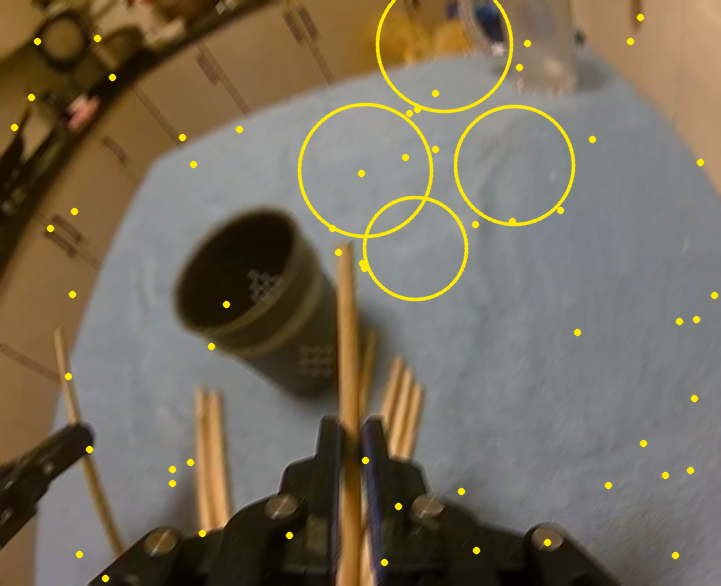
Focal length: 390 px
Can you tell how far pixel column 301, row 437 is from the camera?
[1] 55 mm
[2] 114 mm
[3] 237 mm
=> [3]
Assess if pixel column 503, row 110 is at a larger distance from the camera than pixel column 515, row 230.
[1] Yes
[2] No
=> [1]
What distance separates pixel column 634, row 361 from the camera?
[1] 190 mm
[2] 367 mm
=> [1]
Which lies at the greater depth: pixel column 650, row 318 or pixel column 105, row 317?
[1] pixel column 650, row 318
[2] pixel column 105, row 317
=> [2]
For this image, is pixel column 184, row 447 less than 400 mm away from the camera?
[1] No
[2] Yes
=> [2]
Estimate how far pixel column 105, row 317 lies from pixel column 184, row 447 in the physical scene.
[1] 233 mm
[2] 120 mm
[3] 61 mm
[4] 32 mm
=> [1]
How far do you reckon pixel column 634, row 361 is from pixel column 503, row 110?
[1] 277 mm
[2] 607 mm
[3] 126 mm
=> [1]
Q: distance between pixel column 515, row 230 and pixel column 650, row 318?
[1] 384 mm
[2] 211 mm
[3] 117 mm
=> [3]
